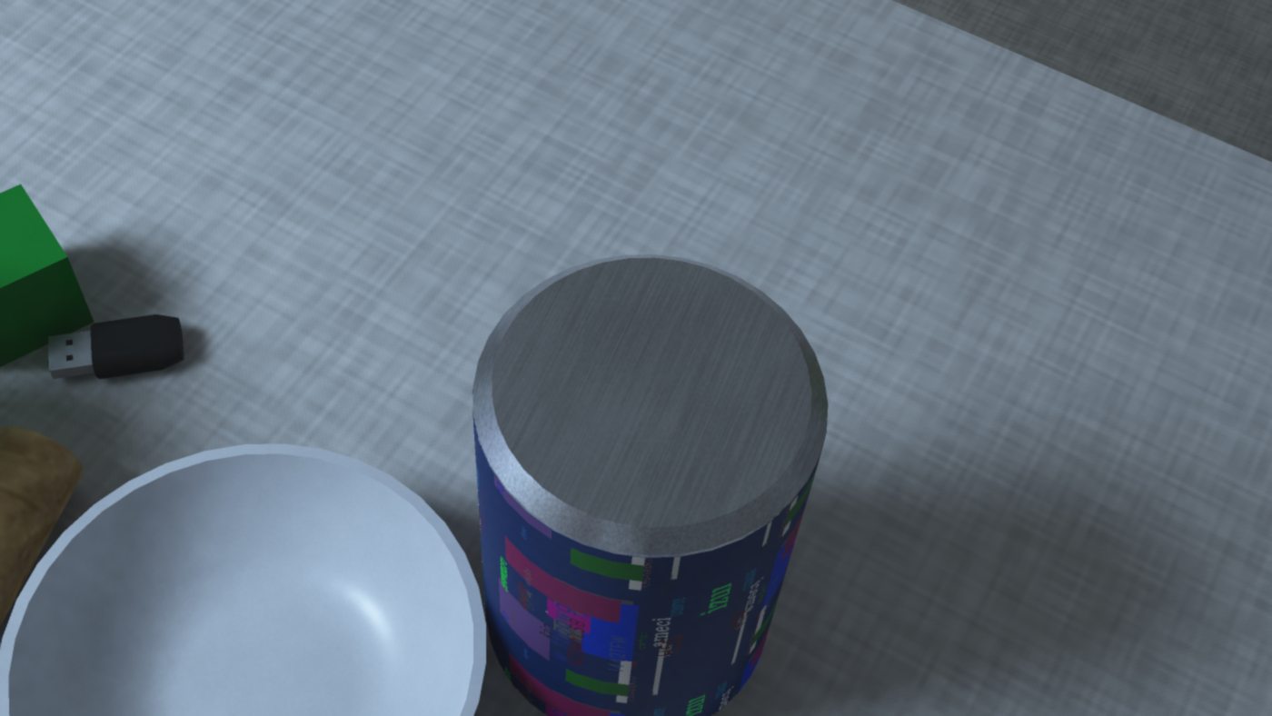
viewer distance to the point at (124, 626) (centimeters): 39.4
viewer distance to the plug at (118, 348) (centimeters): 44.0
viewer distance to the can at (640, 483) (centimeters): 30.9
